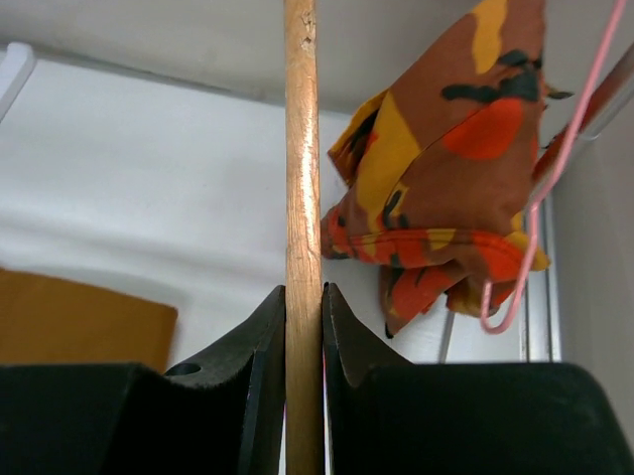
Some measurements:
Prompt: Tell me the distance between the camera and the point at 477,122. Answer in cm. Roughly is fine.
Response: About 29 cm.

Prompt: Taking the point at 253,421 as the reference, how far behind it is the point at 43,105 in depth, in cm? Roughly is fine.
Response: About 53 cm.

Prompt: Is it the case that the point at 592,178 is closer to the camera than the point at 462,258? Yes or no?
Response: No.

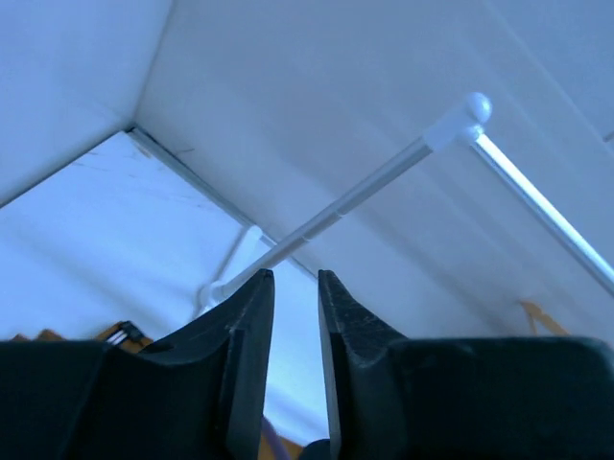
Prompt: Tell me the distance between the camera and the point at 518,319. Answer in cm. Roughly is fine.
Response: About 78 cm.

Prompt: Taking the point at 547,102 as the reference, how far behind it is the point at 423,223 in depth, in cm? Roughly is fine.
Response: About 19 cm.

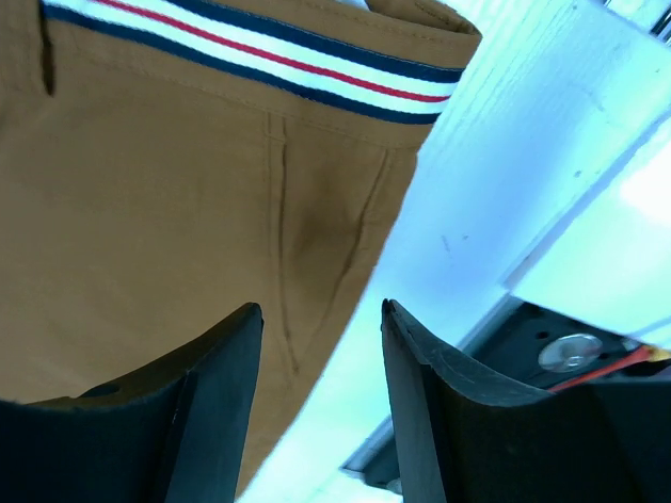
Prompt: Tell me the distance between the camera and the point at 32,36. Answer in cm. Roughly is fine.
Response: About 13 cm.

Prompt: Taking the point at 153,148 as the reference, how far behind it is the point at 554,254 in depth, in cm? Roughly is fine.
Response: About 3 cm.

